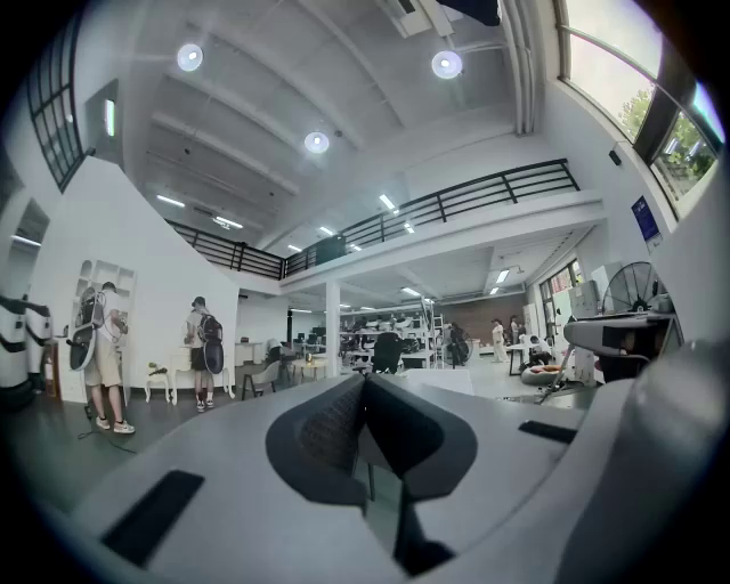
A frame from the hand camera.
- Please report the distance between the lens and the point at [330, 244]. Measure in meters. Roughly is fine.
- 6.91 m
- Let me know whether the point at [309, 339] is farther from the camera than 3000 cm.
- No
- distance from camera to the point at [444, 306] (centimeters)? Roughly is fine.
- 1094 cm
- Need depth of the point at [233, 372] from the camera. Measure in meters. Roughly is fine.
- 4.08 m
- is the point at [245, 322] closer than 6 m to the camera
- No
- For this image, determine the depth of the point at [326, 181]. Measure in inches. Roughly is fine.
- 306 in
